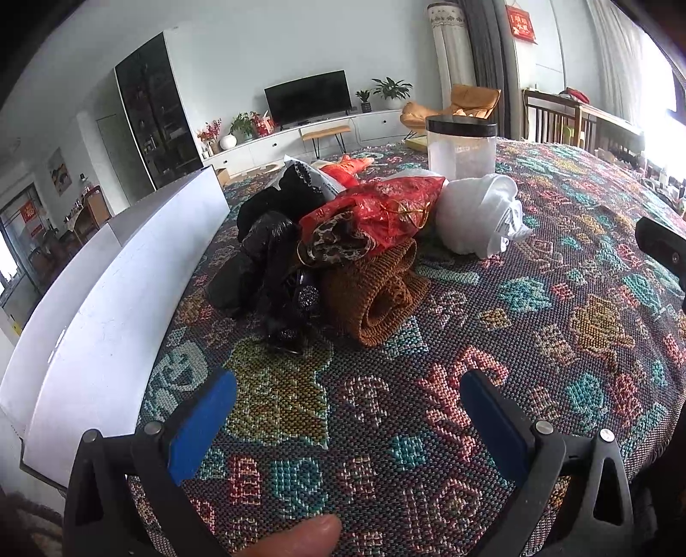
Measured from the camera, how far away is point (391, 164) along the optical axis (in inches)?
19.30

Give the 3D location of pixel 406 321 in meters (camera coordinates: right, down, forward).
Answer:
(0.046, 0.021, 0.200)

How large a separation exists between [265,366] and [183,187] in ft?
0.965

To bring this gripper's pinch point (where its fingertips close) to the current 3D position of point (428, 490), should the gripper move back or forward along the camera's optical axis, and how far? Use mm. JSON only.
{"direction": "back", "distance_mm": 20}

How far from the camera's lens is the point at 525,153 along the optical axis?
489mm

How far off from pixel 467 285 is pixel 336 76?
9.959 ft

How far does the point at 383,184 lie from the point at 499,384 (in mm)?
156

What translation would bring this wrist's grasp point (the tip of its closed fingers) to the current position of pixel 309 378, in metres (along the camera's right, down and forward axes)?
(-0.026, 0.025, 0.049)

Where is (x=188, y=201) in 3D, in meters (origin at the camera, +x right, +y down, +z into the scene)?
(-0.230, -0.135, 0.315)

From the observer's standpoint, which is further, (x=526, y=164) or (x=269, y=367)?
(x=526, y=164)

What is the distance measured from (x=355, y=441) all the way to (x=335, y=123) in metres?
2.960

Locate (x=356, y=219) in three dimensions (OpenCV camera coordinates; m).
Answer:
(0.005, -0.043, 0.147)

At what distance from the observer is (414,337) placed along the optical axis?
18.8 cm

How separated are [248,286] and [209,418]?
6.11 inches

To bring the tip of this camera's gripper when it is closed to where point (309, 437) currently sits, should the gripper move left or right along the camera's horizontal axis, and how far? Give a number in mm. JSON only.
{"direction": "left", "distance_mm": 24}

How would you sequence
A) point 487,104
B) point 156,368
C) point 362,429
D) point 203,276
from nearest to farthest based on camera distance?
point 362,429 < point 156,368 < point 203,276 < point 487,104

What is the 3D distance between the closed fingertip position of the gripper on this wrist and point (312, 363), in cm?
6.6

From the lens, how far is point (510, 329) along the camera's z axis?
6.86 inches

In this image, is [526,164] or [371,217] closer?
[371,217]

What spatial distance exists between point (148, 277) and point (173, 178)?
338.9cm

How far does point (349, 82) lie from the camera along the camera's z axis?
7.243ft

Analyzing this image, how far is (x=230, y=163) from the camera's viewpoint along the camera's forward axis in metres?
2.549

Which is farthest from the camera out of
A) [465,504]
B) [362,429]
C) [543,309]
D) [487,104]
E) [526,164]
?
[487,104]

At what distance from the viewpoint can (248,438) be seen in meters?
0.151

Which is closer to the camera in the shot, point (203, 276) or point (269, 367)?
point (269, 367)

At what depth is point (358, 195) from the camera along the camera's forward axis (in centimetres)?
15.8

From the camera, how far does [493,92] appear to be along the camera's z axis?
1508mm
